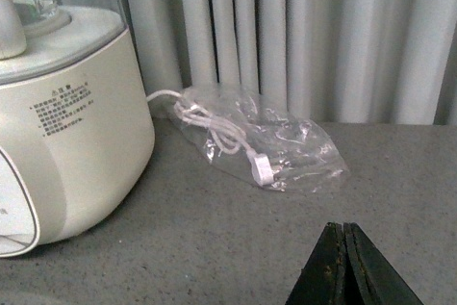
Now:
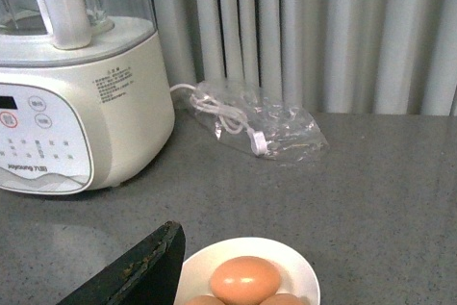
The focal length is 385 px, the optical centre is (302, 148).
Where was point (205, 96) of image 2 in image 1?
[193, 105]
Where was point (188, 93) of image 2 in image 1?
[171, 101]
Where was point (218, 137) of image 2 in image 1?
[211, 159]
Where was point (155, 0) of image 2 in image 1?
out of view
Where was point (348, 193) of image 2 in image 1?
[380, 241]
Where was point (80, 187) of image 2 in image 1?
[22, 247]
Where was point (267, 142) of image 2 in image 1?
[274, 171]
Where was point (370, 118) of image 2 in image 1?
[393, 131]
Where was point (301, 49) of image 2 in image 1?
[311, 48]
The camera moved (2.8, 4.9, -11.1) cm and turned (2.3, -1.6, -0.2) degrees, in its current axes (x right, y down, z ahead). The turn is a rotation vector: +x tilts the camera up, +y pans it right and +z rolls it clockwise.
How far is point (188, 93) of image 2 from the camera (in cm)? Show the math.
In image 1: (171, 101)
Lens distortion: small
Without the rotation = (171, 101) rotated by (-2.3, 1.6, 0.2) degrees = (184, 117)
Parallax in y = 117 − 93 = 24 px
Pixels from centre = 117 − 148 = -31 px
Depth = (focal length × move down − pixels from centre × move ahead) ÷ parallax = (385 × 4.9 − (-31) × (-11.1)) ÷ 24 = (1886.5 − 344.1) ÷ 24 = 1542.4 ÷ 24 = 64.3 cm
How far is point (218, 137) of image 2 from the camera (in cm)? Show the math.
In image 1: (211, 159)
Lens distortion: small
Without the rotation = (211, 159) rotated by (-2.3, 1.6, 0.2) degrees = (222, 174)
Parallax in y = 174 − 137 = 37 px
Pixels from centre = 174 − 148 = 26 px
Depth = (focal length × move down − pixels from centre × move ahead) ÷ parallax = (385 × 4.9 − 26 × (-11.1)) ÷ 37 = (1886.5 − (-288.6)) ÷ 37 = 2175.1 ÷ 37 = 58.8 cm
